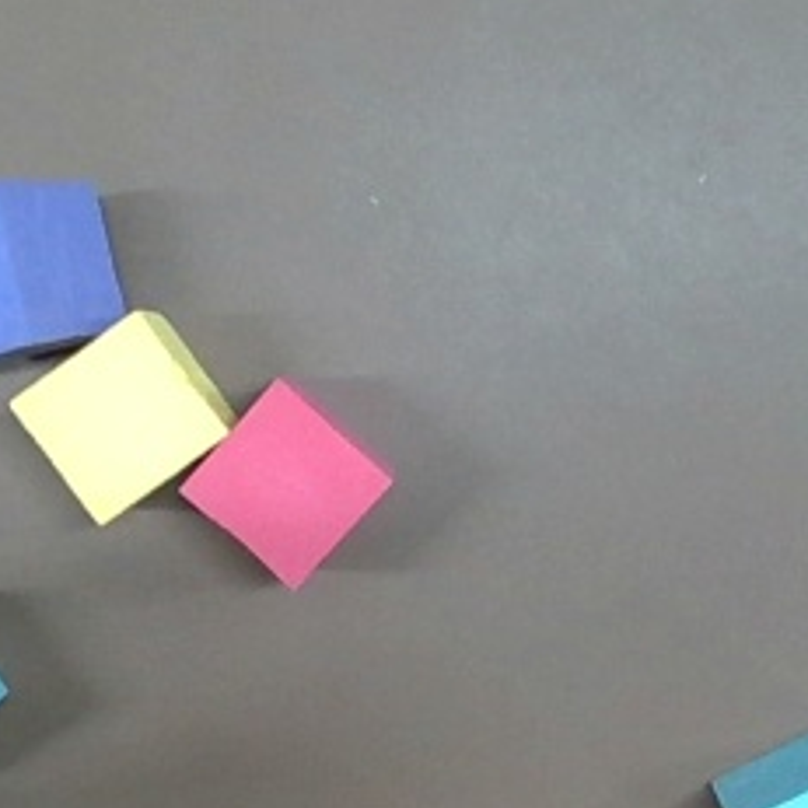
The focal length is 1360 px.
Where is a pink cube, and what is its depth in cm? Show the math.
Pixel: (288, 484)
Edges: (230, 434), (345, 537)
Size in pixels = √((345 - 230)² + (537 - 434)²) = 154 px
Real size ≈ 6.0 cm
Depth = focal length × real size / size in pixels = 1360 × 6.0 / 154 = 53.0 cm
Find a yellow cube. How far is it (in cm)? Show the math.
Pixel: (131, 407)
Edges: (56, 465), (197, 361)
Size in pixels = √((197 - 56)² + (465 - 361)²) = 175 px
Real size ≈ 6.8 cm
Depth = focal length × real size / size in pixels = 1360 × 6.8 / 175 = 52.8 cm
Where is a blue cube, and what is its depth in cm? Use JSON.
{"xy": [8, 257], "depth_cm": 49.6}
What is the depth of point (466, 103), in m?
0.555
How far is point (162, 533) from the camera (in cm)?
58.6
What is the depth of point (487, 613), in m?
0.595
